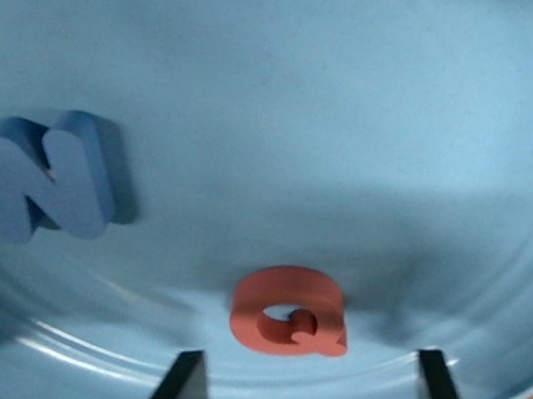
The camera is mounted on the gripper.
gripper centering move for the blue letter = Left: 2.5 in / up: 2.5 in
jaws-to-blue plate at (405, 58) translation = Right: 0.9 in / up: 3.5 in / back: 1.4 in
range to the blue letter = 4.9 in
